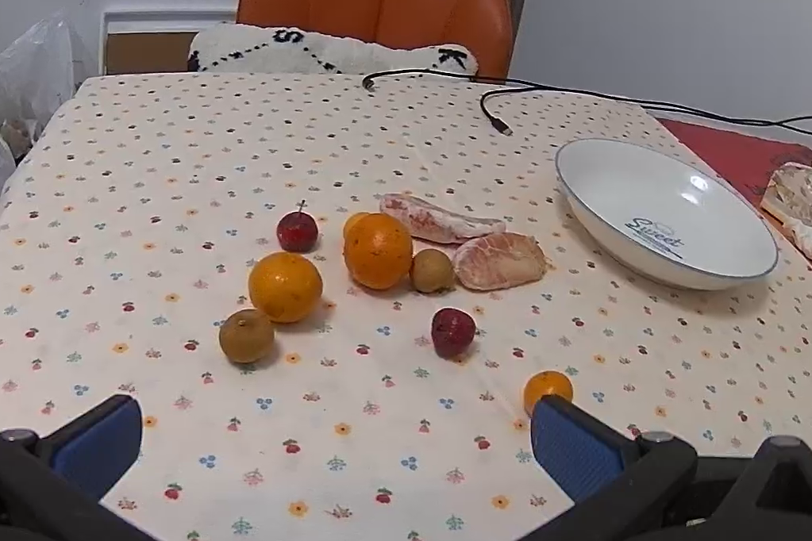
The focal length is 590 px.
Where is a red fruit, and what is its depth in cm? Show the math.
Pixel: (453, 330)
Endpoints: (453, 308), (453, 357)
Size in the image = 357 - 308 = 49 px
Physical size ≈ 2.5 cm
Depth = focal length * physical size / size in the image = 590 * 2.5 / 49 = 30.1 cm
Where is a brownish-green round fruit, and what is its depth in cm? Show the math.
Pixel: (246, 337)
Endpoints: (221, 349), (272, 324)
Size in the image = sqrt((272 - 221)^2 + (349 - 324)^2) = 57 px
Physical size ≈ 2.7 cm
Depth = focal length * physical size / size in the image = 590 * 2.7 / 57 = 27.9 cm
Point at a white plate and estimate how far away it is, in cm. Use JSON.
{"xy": [673, 222], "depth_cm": 46.0}
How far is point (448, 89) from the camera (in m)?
0.658
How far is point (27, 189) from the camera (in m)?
0.391
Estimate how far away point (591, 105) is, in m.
0.690
